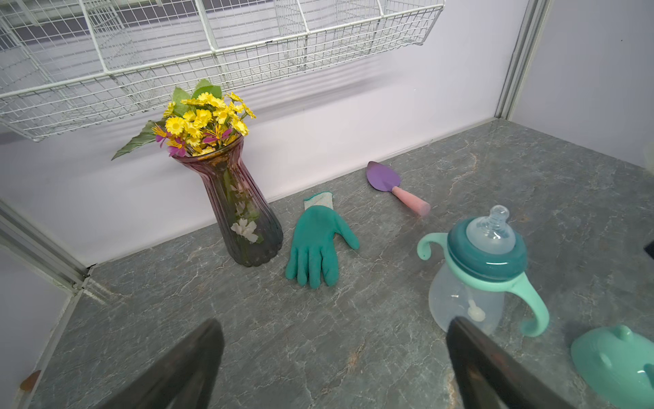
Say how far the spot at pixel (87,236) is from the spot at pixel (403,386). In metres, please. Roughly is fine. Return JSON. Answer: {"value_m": 0.63}
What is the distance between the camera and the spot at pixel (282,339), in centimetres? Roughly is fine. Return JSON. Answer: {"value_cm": 32}
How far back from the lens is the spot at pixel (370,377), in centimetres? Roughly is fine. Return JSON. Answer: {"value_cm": 27}
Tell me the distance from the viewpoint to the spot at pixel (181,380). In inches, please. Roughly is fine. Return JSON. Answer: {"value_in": 3}
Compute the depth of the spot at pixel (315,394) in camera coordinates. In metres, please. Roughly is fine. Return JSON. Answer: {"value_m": 0.27}
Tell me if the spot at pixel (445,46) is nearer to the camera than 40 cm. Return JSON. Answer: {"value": false}
